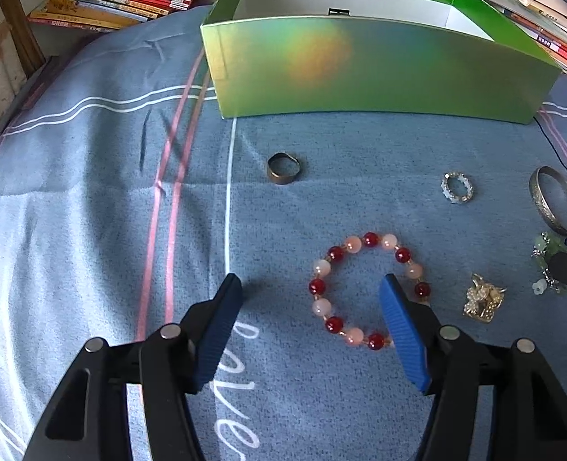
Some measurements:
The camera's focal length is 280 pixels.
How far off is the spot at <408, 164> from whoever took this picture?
Estimated at 15.6 centimetres.

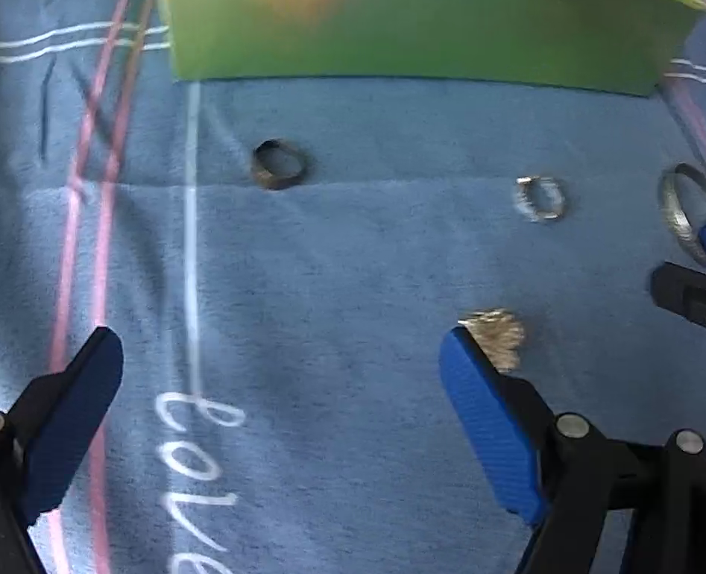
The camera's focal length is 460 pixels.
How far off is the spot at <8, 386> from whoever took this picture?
Estimated at 11.5 centimetres.

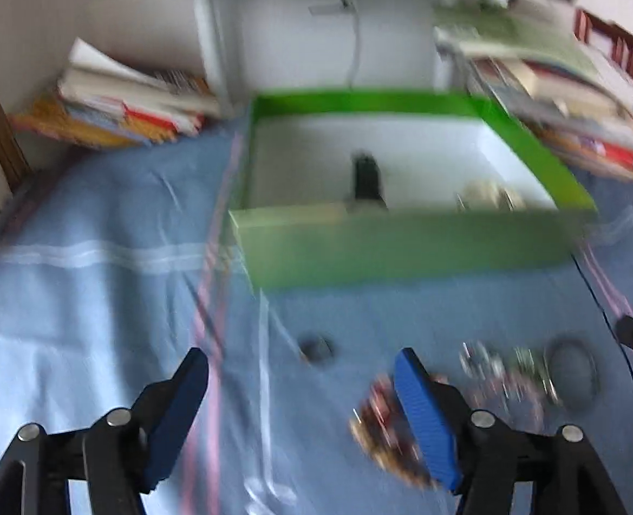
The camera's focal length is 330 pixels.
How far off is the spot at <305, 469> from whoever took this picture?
Estimated at 15.5 centimetres.

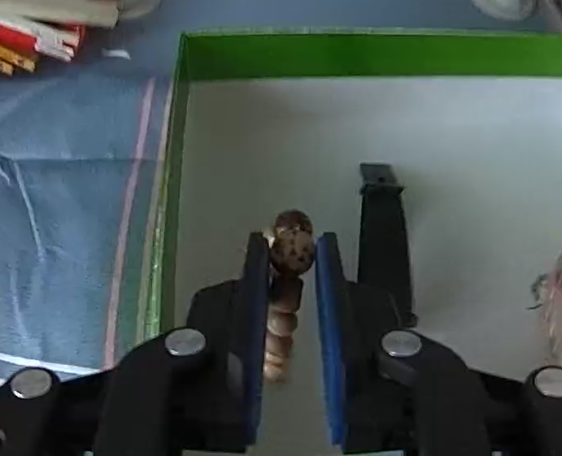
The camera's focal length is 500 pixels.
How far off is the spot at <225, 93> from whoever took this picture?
Estimated at 27.3 centimetres.

